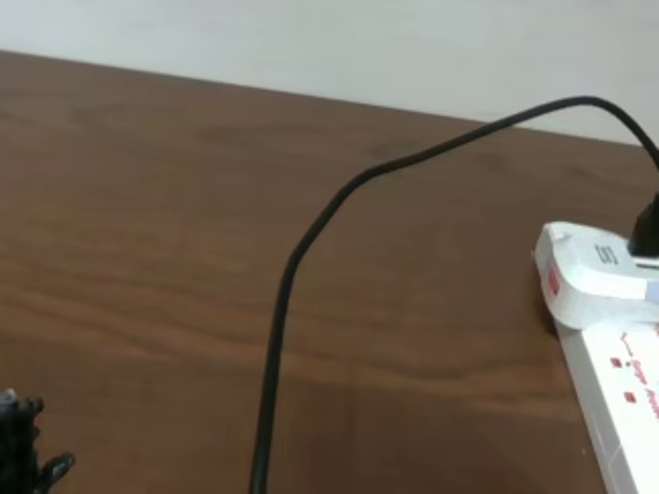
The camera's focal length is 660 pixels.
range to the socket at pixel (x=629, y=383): 309 millimetres
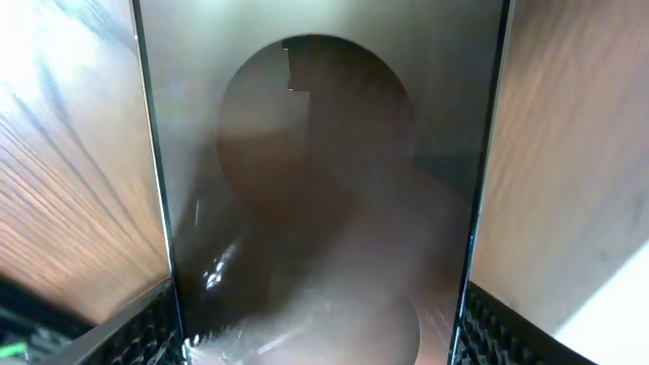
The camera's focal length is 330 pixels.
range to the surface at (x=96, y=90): 179 millimetres
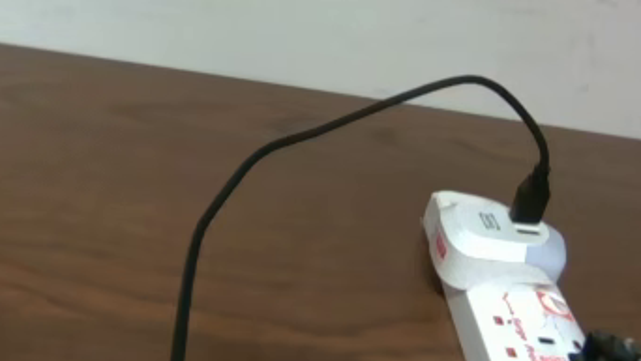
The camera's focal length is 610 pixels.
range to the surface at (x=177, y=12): 564 millimetres
